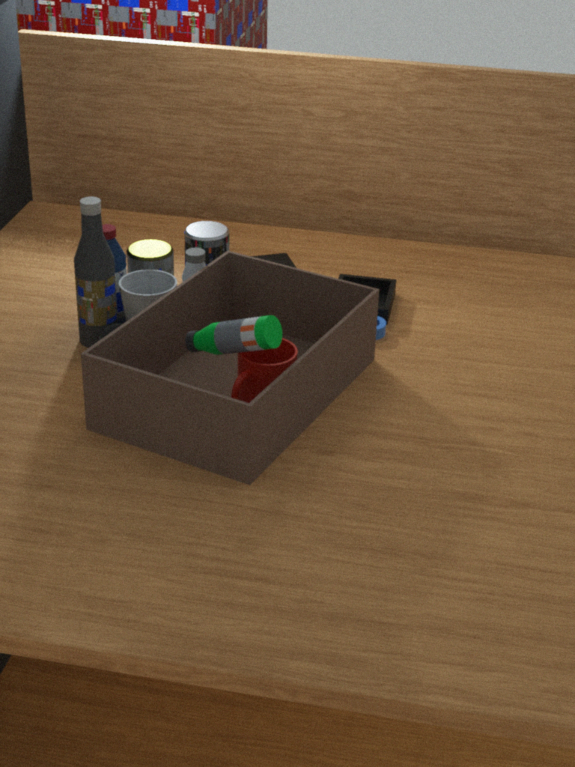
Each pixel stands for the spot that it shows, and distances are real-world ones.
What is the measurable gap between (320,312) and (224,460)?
14.96 inches

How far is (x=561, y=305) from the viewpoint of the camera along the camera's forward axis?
2.057m

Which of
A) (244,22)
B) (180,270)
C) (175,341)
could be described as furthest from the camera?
(244,22)

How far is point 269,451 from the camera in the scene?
162.4 centimetres

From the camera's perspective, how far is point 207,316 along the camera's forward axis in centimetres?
191.6

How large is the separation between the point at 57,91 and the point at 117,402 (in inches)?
35.77

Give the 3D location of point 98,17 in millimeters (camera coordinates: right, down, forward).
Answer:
(-445, -862, 2913)

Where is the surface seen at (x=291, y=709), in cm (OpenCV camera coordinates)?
(0.8, 65.3, 247.8)

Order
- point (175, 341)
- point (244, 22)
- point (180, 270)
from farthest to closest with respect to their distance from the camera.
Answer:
point (244, 22), point (180, 270), point (175, 341)

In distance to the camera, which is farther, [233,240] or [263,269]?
[233,240]

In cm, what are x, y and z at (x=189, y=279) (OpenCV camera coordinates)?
(-14.6, -15.4, 183.8)

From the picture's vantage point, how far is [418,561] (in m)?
1.473

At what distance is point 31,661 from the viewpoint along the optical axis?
2.577m

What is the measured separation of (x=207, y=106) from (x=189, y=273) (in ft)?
1.682

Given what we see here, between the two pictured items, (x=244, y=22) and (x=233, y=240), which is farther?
(x=244, y=22)

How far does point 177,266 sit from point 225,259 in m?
0.253

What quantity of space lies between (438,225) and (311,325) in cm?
50.6

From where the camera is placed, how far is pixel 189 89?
226.8 cm

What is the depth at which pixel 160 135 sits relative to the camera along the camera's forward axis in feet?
7.627

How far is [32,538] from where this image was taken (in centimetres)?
149.3

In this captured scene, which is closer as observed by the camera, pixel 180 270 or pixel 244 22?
pixel 180 270

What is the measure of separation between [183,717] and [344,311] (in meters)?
1.013

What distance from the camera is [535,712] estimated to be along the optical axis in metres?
1.268
